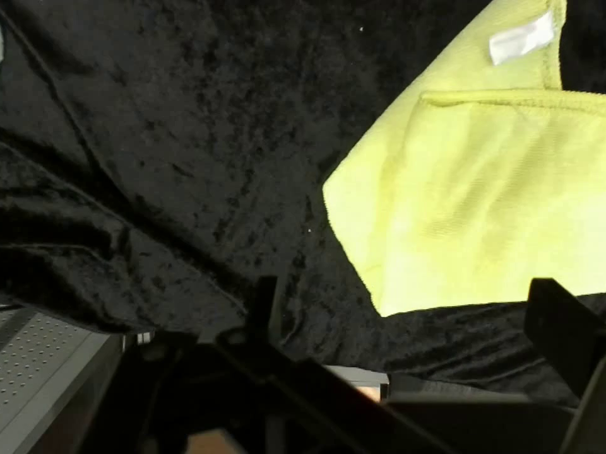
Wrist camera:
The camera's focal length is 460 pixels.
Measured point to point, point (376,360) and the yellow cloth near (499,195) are 0.170 metres apart.
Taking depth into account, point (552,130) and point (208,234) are 0.243 metres apart.
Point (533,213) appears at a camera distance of 0.291 metres.
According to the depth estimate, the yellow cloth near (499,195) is 0.288 metres from the camera.
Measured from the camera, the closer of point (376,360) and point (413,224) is point (413,224).
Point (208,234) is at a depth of 0.354 metres.
